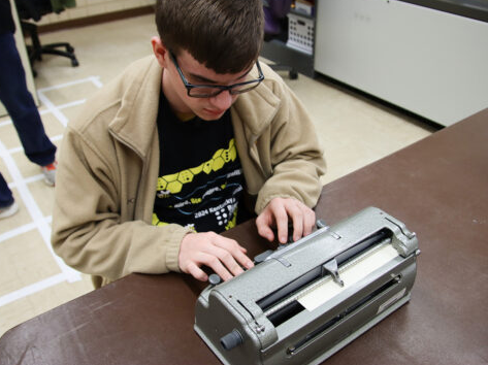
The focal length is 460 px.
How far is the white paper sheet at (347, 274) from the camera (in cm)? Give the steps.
Edges: (301, 305), (394, 247)
Physical size ≈ 16.2 cm
Size in pixels = √((394 - 301)² + (305 - 247)²) = 110 px
Depth = focal length · physical size / size in pixels = 460 · 16.2 / 110 = 67.7 cm
